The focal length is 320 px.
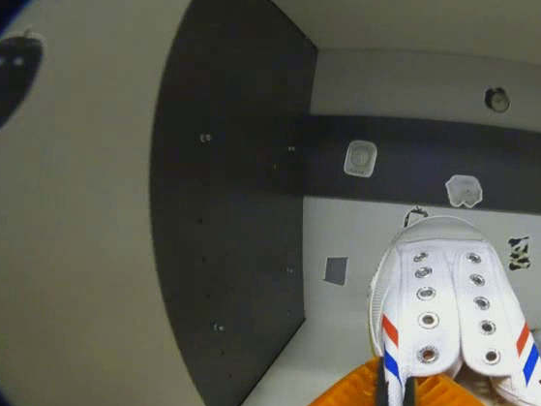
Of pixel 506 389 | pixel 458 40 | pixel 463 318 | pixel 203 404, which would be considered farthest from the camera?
pixel 458 40

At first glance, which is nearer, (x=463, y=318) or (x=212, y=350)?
(x=463, y=318)

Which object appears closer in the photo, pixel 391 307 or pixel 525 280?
pixel 391 307

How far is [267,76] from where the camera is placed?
25.8 centimetres

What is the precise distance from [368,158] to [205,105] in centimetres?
25.9

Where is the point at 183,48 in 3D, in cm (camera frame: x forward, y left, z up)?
(15.0, 5.9, 9.4)

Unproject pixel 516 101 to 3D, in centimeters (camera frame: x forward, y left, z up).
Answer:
(29.5, -30.9, 16.8)

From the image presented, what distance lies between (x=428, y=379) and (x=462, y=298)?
2.04 inches

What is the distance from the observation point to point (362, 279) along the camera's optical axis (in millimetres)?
409

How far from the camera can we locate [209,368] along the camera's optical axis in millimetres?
206

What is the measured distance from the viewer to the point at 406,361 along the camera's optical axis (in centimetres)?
10.3

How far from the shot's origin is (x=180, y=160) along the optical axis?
0.177m

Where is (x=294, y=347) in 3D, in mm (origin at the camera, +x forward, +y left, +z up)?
(355, -17, -204)

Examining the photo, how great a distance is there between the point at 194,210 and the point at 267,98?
0.449 ft

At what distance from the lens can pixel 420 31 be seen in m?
0.290

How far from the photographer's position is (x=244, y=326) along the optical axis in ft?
0.901

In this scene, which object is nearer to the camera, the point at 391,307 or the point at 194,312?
the point at 391,307

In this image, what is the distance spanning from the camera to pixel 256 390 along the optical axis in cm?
26.1

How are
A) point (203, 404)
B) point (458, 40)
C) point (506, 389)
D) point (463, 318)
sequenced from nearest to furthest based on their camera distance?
point (506, 389) < point (463, 318) < point (203, 404) < point (458, 40)

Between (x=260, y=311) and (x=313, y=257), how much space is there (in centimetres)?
14.3

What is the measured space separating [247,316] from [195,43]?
0.255 meters

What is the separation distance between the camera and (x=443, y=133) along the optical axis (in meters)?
0.342

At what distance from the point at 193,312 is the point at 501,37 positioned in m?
0.436
